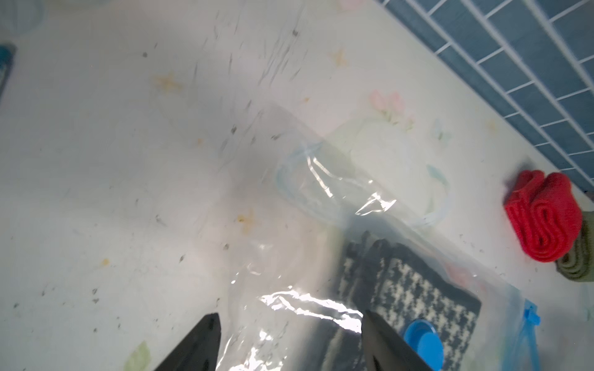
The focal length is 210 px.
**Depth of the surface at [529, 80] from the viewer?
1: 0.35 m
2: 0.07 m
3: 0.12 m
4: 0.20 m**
1

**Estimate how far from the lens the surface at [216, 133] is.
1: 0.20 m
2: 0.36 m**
1

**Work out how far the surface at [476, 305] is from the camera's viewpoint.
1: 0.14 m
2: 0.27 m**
2

